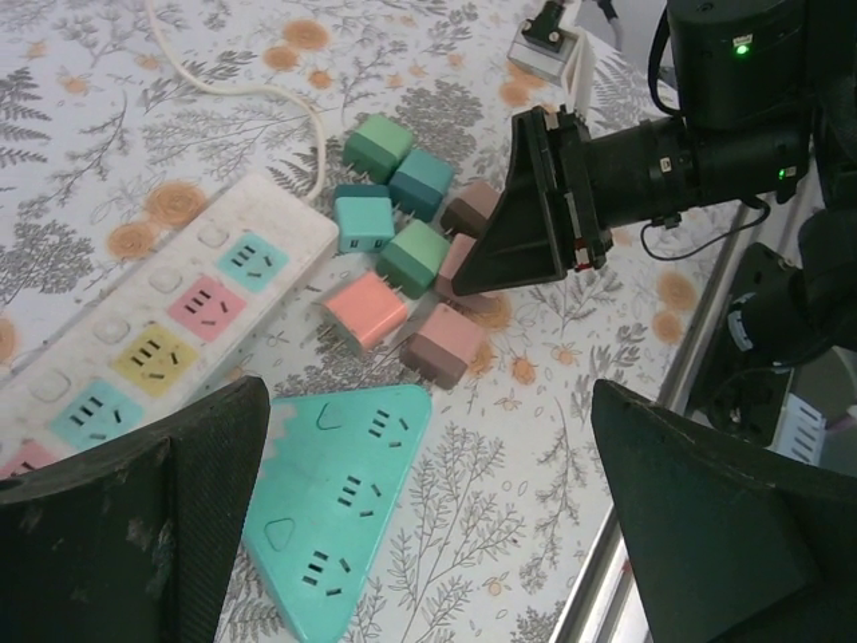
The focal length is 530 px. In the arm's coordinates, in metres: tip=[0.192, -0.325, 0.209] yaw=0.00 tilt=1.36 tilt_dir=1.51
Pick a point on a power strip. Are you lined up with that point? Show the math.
Power strip: at (340, 452)
Where the gripper would land if lowered vertically: (361, 489)
Offset right in the image ≈ -0.013 m
Offset up in the image ≈ 0.020 m
Image right, in the arm's axes = (cos(yaw), sin(yaw)) = (cos(0.00), sin(0.00)) = (1.000, 0.000)
Image up, in the arm's axes = (-sin(yaw), cos(yaw)) = (0.000, 1.000)
Move = offset right × image right + offset up × image up = -0.013 × (1.000, 0.000) + 0.020 × (0.000, 1.000) = (-0.013, 0.020) m
Goal = tip + move = (0.192, -0.325) + (-0.013, 0.020) = (0.179, -0.305) m
Length of the move = √((-0.013)² + 0.020²) = 0.024 m
Lined up (within 0.02 m)? 0.024 ≥ 0.02, so no
